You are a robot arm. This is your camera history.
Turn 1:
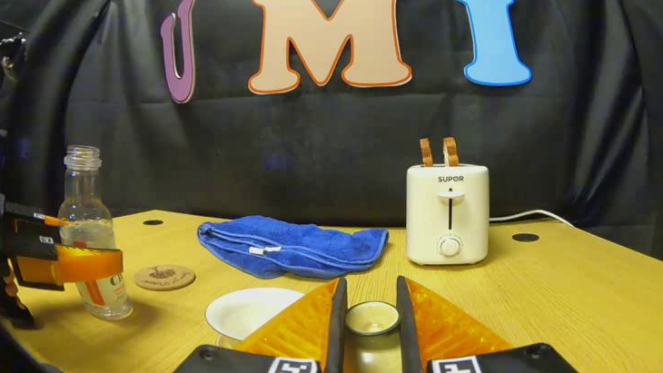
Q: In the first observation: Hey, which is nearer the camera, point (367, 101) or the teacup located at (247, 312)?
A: teacup located at (247, 312)
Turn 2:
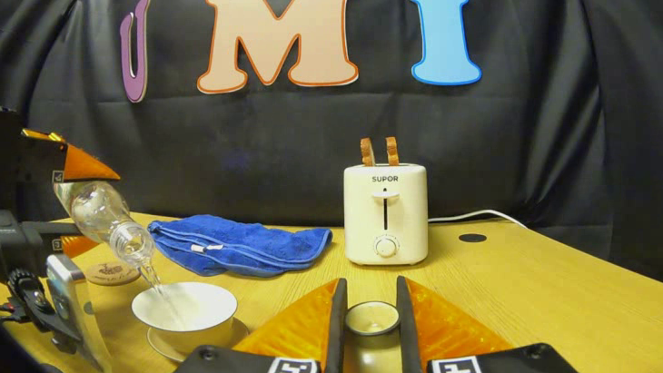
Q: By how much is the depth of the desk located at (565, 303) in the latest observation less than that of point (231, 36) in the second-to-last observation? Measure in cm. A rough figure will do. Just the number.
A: 41
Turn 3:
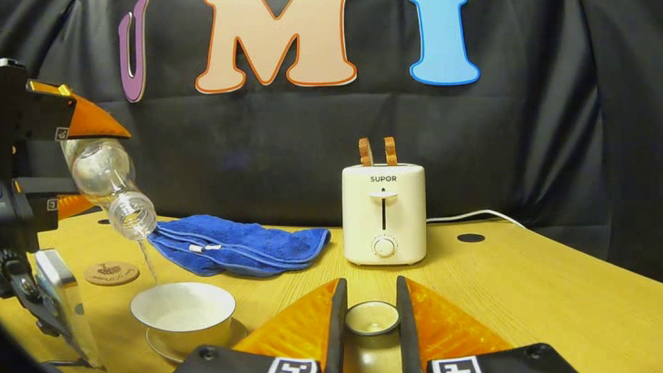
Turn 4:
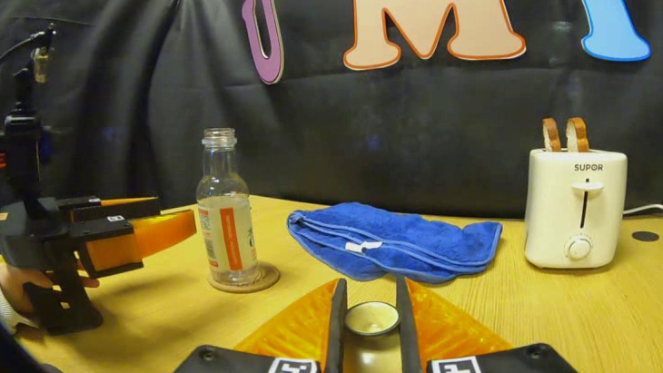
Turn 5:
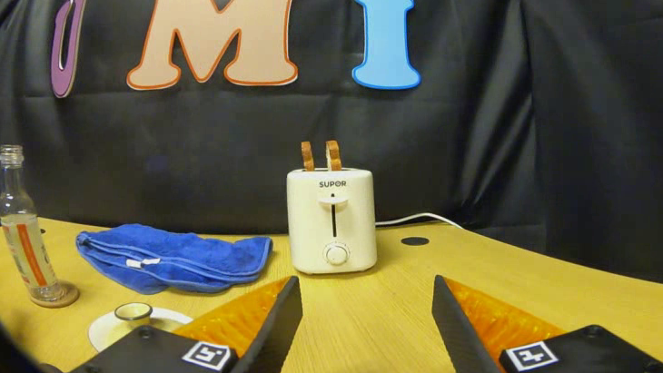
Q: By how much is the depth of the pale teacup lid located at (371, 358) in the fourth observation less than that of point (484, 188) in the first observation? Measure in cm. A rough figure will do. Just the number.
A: 30
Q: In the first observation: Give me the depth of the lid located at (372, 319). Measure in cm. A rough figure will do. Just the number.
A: 12
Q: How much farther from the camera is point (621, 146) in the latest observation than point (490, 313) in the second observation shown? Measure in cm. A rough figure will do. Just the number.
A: 15
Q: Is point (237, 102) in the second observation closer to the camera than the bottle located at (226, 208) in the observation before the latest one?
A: no
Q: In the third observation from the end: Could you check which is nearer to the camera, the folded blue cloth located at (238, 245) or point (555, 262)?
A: point (555, 262)
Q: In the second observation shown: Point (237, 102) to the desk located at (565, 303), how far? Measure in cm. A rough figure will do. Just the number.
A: 75
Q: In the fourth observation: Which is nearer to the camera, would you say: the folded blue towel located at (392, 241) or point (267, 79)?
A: folded blue towel located at (392, 241)
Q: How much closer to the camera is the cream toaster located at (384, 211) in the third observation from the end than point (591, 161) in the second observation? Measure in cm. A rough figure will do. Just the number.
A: 8
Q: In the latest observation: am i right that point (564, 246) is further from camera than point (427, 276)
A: yes
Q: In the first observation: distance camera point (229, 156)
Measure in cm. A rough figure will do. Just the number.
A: 73
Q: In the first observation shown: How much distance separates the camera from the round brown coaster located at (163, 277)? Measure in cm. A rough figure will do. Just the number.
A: 36
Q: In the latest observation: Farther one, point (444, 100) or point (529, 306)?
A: point (444, 100)
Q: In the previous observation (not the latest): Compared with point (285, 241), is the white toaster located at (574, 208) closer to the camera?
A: yes
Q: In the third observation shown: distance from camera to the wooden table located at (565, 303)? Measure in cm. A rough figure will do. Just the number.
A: 23
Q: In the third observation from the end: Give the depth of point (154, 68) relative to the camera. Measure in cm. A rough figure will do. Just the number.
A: 63
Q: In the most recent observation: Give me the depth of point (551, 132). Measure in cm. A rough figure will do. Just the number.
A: 60
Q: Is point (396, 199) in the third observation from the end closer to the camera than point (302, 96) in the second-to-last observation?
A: yes
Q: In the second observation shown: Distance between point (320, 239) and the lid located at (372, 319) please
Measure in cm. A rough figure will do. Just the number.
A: 45
